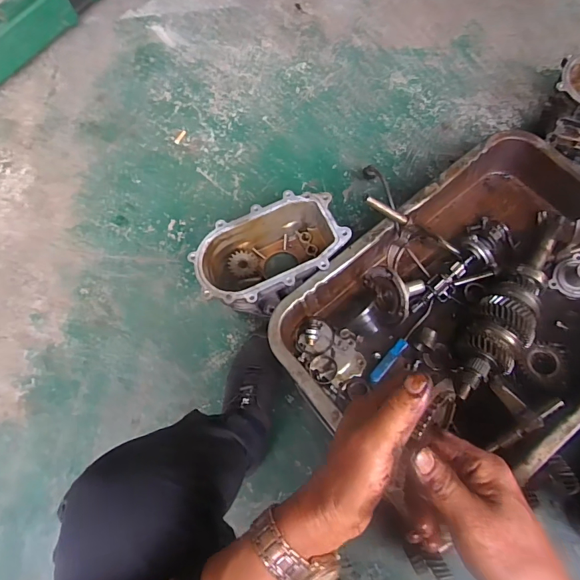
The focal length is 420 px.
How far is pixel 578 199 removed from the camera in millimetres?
835

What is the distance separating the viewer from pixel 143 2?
1.143m

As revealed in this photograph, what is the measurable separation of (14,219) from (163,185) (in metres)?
0.347

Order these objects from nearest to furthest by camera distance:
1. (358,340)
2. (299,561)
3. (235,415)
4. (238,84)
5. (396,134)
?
(299,561)
(235,415)
(358,340)
(396,134)
(238,84)

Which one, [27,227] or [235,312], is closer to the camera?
[235,312]

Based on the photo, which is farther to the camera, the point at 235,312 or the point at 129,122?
the point at 129,122

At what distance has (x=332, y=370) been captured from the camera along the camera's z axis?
751 mm

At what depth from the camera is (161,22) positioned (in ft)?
3.635

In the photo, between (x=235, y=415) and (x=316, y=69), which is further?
(x=316, y=69)

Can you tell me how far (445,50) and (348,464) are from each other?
106.4cm

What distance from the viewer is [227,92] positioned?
39.63 inches

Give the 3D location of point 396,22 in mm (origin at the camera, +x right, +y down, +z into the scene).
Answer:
(274, -683, 1047)

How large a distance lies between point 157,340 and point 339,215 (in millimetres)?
451

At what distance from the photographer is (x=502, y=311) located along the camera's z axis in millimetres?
673

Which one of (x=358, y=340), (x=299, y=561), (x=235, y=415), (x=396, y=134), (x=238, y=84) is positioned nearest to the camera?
(x=299, y=561)

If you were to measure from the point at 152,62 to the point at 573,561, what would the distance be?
4.439ft

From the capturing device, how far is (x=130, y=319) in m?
0.860

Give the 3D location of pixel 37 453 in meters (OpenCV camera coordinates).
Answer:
(-0.456, 0.297, 0.779)

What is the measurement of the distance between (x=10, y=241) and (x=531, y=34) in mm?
1273

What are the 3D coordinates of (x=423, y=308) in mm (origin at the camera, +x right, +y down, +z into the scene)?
(249, 34, 767)

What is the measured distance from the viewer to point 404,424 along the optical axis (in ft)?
0.874

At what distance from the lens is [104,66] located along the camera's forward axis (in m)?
1.105

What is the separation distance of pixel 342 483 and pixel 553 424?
48.4cm
